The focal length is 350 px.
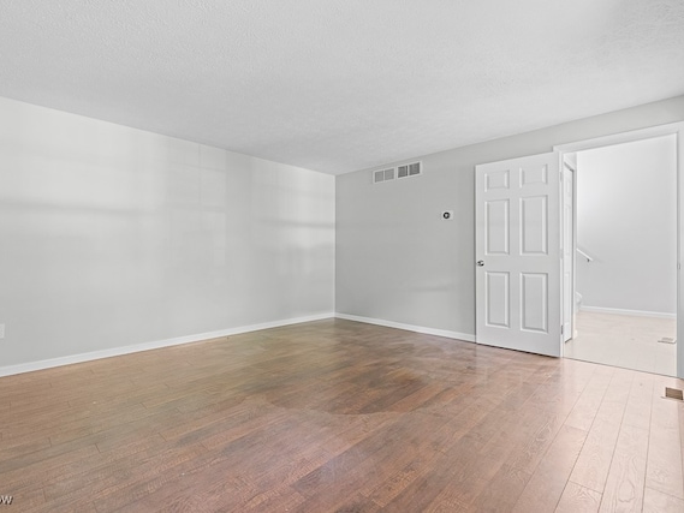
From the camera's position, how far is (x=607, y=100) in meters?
3.18

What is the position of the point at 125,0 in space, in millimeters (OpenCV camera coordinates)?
(-1171, -1382, 1855)

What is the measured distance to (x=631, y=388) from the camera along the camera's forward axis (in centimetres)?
285

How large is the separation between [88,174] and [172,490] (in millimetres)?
3181

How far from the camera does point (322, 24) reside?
6.85ft

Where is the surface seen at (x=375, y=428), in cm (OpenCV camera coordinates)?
(20, 104, 213)

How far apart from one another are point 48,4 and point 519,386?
4.00 m

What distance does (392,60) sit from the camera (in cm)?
250

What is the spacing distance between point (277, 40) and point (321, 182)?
11.9 ft

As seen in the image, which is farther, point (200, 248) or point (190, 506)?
point (200, 248)

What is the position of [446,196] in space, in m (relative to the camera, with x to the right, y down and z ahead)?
(1.36, -0.78, 4.63)

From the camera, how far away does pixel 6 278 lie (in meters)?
2.95

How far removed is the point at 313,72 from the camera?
2639 millimetres

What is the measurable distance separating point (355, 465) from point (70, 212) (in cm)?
343

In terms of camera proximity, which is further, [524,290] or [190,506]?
[524,290]

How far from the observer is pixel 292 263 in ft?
17.7

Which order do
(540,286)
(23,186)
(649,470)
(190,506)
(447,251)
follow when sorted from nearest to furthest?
(190,506), (649,470), (23,186), (540,286), (447,251)

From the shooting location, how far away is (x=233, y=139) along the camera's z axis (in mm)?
4138

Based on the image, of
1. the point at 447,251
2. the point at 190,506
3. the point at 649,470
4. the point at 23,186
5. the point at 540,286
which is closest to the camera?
the point at 190,506

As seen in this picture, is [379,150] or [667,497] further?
[379,150]

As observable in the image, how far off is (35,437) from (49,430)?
0.09 metres

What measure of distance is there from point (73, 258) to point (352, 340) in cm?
309

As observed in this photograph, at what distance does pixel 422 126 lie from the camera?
149 inches
